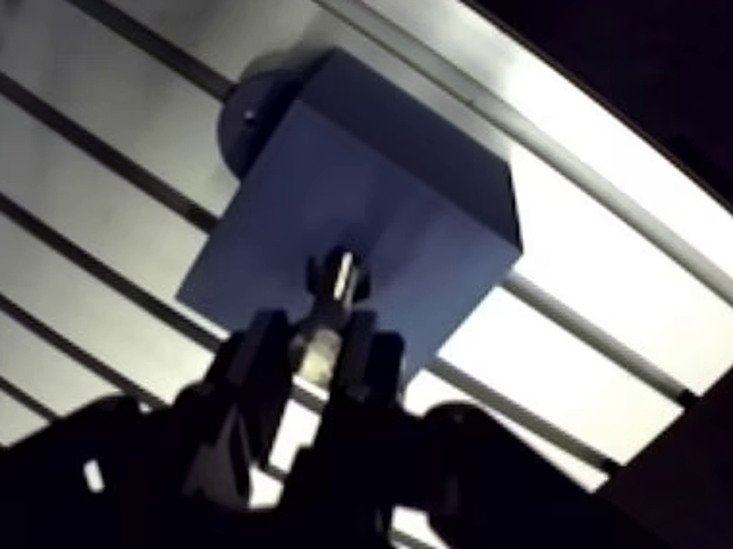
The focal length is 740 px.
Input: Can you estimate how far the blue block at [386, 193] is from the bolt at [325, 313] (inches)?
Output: around 1.4 in
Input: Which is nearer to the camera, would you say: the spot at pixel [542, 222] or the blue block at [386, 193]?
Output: the blue block at [386, 193]
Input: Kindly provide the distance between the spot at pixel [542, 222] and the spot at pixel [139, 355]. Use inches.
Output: around 7.3 in
